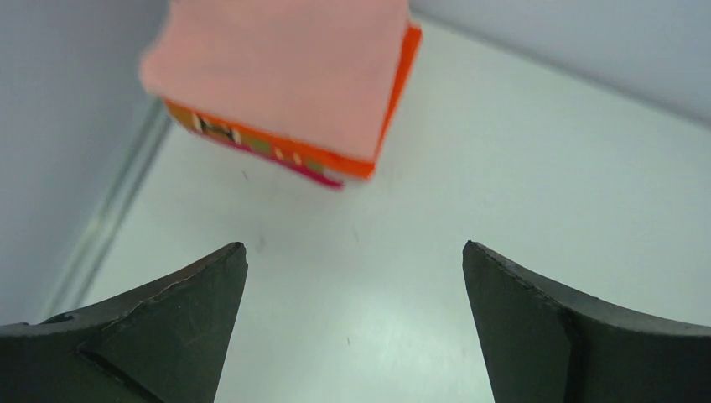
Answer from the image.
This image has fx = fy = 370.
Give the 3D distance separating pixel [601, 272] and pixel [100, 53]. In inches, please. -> About 24.9 inches apart.
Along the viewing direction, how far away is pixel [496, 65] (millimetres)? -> Around 504 millimetres.
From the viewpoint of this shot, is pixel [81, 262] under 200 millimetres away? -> No.
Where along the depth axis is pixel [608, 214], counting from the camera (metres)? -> It's 0.462 metres away.
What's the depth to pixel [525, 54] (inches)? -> Approximately 20.0 inches.
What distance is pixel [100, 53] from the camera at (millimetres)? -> I'd say 385 millimetres.
